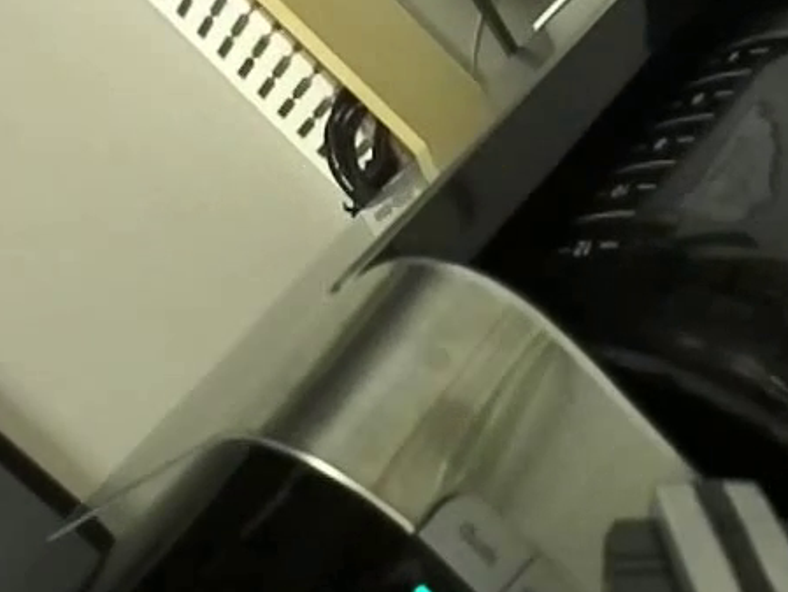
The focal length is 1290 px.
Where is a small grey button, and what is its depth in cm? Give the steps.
Location: (469, 534)
Edges: (439, 506), (511, 578)
Size in pixels = √((511 − 439)² + (578 − 506)²) = 102 px
Physical size ≈ 1.5 cm
Distance = focal length × physical size ÷ size in pixels = 1290 × 1.5 ÷ 102 = 19.0 cm
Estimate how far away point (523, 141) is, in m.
0.322
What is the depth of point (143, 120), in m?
0.587
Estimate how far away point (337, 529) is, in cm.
18.8
